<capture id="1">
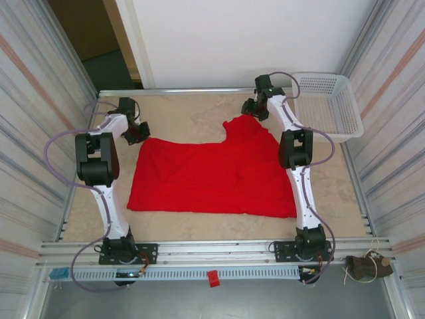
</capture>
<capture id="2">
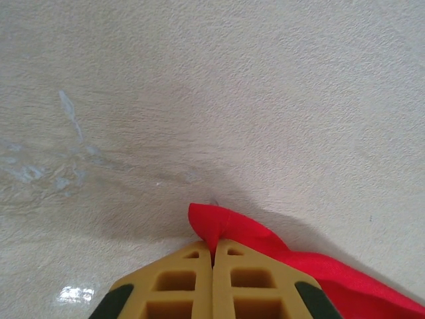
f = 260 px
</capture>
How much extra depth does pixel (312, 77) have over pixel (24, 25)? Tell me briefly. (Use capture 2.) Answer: by 2.3 centimetres
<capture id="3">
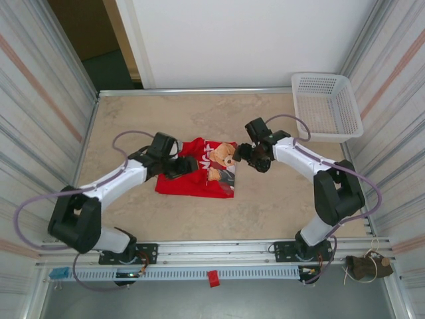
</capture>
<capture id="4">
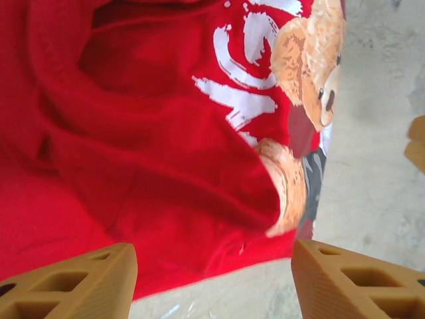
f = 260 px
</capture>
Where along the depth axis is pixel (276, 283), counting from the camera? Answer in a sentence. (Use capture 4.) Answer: Pixel (276, 283) sits about 25.6 centimetres away.
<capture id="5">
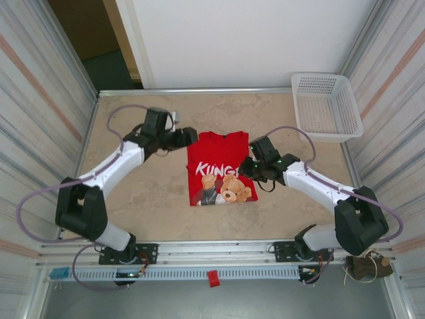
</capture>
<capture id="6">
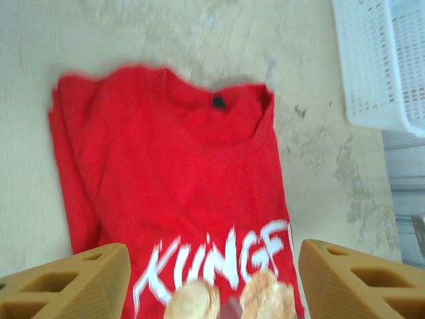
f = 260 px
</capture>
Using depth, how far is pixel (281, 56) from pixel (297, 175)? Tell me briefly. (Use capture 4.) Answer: Estimated: 7.5 centimetres.
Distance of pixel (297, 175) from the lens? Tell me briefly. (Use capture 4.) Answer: About 17.0 centimetres.
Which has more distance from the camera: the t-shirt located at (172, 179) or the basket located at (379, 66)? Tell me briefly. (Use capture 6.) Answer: the basket
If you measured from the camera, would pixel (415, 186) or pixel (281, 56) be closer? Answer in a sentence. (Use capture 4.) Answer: That's pixel (281, 56).
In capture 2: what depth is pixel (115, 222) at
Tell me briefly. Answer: Around 9.8 centimetres.
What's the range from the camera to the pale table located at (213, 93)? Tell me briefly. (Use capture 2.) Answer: 9.7 centimetres, roughly.
